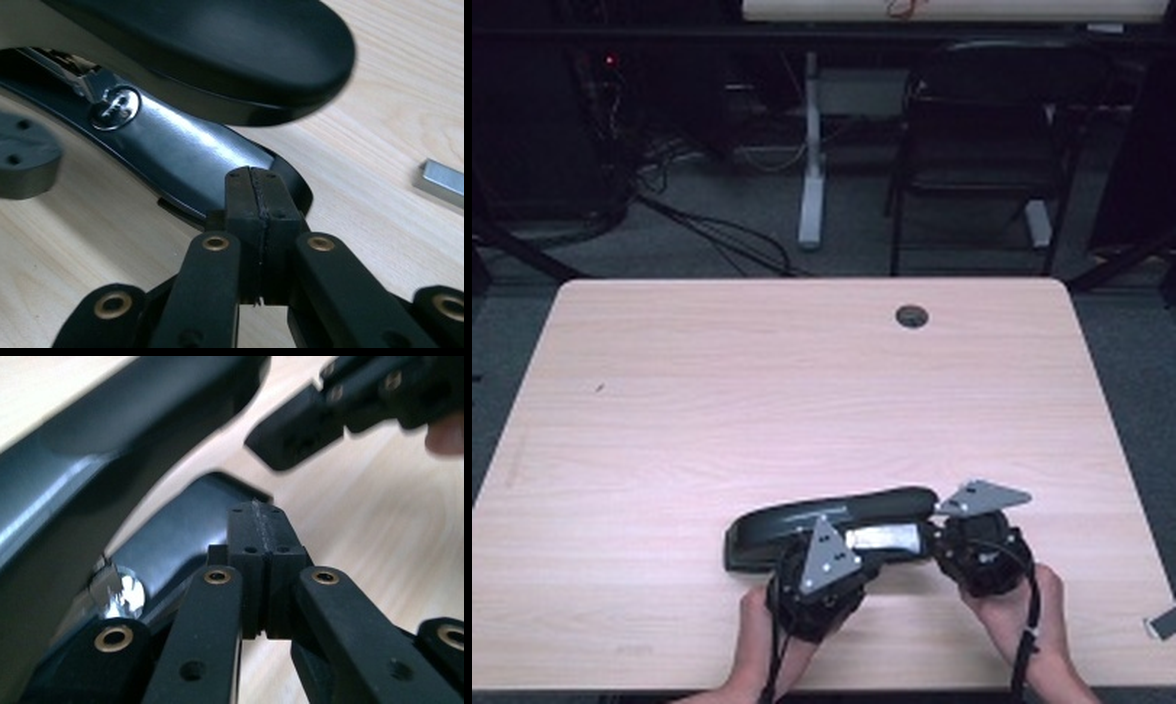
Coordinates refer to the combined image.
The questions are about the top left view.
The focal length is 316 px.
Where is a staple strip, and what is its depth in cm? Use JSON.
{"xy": [457, 187], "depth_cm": 14.9}
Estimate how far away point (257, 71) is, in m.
0.062
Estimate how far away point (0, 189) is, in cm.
8.3
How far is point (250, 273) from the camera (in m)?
0.079
